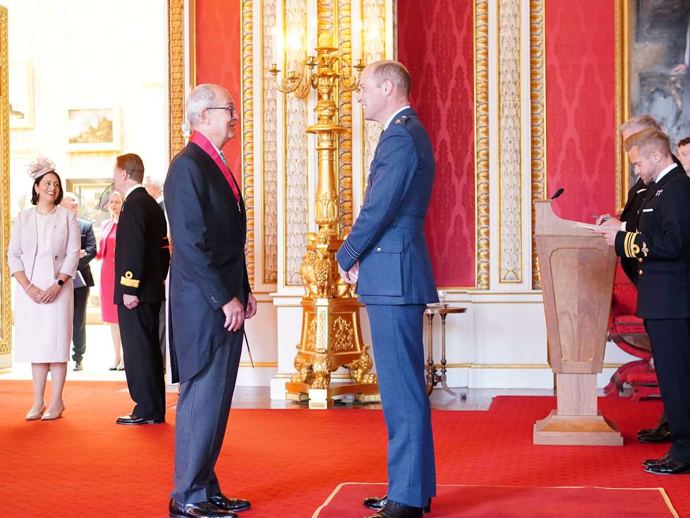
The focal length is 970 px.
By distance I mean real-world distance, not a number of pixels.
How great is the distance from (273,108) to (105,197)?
5.42 m

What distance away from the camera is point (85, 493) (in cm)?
407

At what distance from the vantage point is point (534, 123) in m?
7.48

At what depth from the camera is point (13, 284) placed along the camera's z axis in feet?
28.7

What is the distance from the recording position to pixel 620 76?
290 inches

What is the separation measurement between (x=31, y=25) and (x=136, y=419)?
9.15 meters

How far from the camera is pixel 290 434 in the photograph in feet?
17.9

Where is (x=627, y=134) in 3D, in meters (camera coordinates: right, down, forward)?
(1.48, -0.65, 5.03)

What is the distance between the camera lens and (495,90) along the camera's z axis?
7.47 meters

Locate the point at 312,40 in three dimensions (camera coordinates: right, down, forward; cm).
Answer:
(-24, -159, 706)

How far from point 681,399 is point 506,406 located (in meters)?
2.22

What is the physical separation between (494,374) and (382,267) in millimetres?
4236

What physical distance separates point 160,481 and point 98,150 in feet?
31.0

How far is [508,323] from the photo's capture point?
7.49m

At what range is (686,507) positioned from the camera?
3.71 meters

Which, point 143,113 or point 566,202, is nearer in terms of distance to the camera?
point 566,202

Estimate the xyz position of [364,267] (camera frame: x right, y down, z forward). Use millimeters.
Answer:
(73, 30, 3503)

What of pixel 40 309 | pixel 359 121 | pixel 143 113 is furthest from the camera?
pixel 143 113

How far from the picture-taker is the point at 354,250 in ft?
11.4

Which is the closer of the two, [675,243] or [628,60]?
[675,243]

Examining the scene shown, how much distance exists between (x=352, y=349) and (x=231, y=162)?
2.07 m

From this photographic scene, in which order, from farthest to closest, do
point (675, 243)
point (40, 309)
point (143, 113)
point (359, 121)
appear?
point (143, 113) > point (359, 121) > point (40, 309) > point (675, 243)

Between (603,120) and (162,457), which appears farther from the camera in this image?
(603,120)
